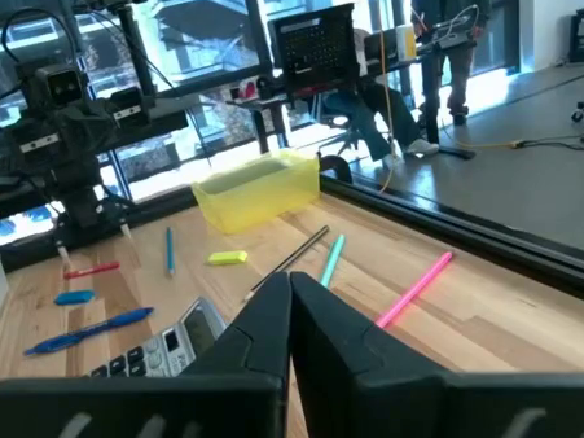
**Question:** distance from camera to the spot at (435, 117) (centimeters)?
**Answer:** 345.6 centimeters.

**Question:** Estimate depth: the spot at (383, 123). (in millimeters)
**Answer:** 3439 millimeters.

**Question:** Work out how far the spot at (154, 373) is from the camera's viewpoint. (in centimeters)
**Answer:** 32.8 centimeters.

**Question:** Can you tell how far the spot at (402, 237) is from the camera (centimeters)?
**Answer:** 50.6 centimeters.

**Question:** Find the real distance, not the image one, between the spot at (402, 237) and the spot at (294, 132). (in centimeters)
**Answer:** 328.4 centimeters.

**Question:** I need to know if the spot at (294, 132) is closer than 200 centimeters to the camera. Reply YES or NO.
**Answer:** NO.

